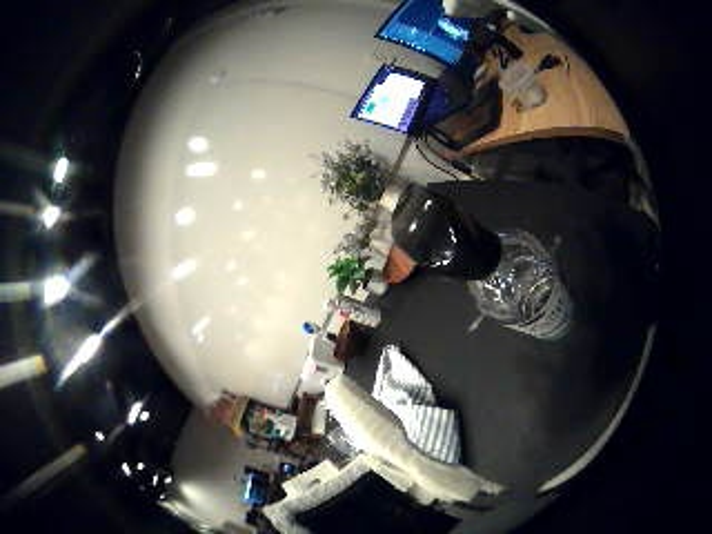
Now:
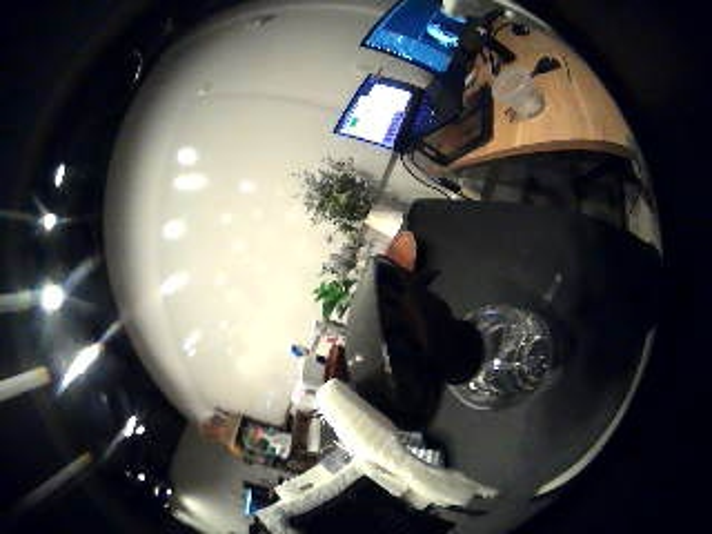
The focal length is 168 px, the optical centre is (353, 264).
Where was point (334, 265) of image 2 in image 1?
[349, 244]
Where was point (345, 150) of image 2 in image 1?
[362, 133]
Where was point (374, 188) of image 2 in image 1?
[389, 170]
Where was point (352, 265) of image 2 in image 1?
[366, 244]
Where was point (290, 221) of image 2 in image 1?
[303, 205]
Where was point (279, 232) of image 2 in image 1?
[294, 212]
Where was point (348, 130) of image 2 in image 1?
[364, 115]
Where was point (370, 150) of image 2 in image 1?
[385, 134]
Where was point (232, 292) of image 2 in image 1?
[245, 272]
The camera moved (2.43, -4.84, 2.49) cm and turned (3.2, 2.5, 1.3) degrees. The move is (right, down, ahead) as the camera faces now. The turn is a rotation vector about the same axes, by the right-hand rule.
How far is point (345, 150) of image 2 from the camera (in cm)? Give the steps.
Same point in image 1: (362, 133)
Lens distortion: too large to triangulate
Estimated depth ≈ 61.1 cm
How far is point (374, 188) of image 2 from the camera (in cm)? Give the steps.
Same point in image 1: (389, 170)
Lens distortion: too large to triangulate
Estimated depth ≈ 67.4 cm
